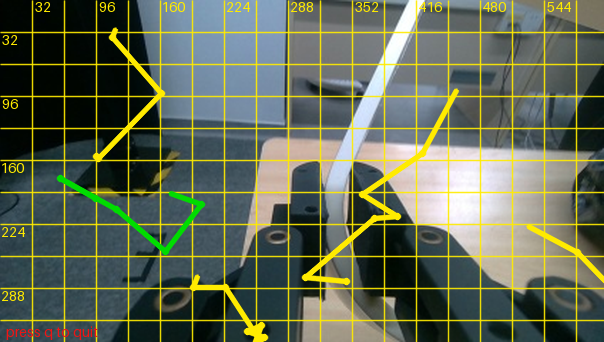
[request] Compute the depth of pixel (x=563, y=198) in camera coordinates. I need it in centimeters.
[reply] 42.0 centimeters
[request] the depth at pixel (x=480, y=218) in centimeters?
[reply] 37.8 centimeters
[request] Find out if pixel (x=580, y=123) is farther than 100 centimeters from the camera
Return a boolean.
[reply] True
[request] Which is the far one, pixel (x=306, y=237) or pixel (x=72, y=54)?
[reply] Pixel (x=72, y=54)
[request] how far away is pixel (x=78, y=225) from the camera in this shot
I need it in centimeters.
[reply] 109.4 centimeters
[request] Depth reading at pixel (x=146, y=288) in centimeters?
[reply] 92.4 centimeters
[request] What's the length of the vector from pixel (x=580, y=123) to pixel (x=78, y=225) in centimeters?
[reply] 202.4 centimeters
